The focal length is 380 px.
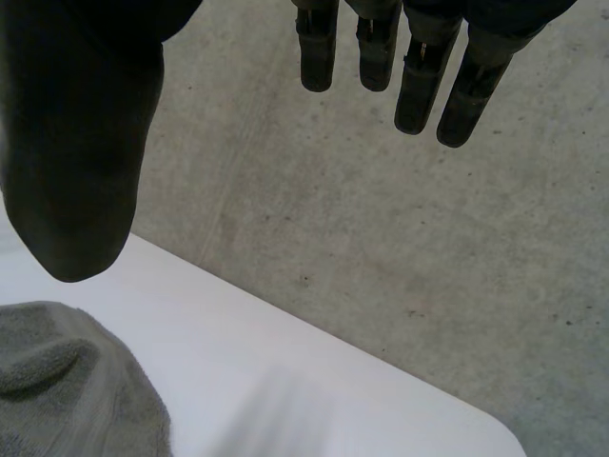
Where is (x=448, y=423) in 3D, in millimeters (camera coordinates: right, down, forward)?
(231, 310, 582)

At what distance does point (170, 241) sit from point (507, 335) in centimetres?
65.0

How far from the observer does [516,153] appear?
598 mm

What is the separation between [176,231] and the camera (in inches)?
29.71

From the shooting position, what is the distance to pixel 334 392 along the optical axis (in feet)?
1.78

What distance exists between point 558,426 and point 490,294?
0.26 meters

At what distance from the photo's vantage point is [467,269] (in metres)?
0.64

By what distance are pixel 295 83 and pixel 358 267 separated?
1.137ft

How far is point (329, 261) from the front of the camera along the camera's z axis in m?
0.69

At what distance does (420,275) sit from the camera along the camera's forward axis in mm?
658

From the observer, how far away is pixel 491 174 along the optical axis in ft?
2.00

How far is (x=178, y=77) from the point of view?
710mm

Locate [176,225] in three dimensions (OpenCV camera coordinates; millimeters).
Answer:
(-250, 0, 753)

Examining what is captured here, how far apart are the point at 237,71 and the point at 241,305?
42.4 centimetres

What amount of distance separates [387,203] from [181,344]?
400 millimetres

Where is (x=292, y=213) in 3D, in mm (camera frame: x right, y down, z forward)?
(-16, -21, 695)

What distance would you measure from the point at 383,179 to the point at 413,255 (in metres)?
0.14

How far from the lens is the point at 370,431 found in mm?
492
